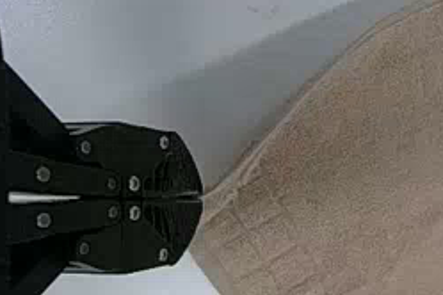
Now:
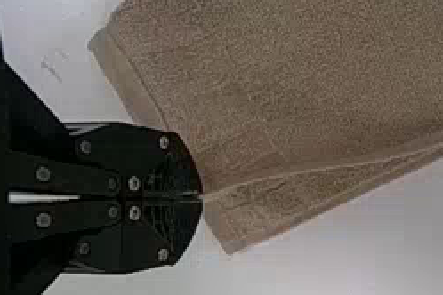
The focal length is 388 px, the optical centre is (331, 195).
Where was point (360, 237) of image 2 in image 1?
out of view
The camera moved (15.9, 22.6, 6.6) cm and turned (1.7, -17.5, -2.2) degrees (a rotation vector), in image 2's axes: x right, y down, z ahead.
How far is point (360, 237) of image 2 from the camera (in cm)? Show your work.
Match in image 1: out of view, so can't triangulate
Depth by eye ≈ 28.7 cm
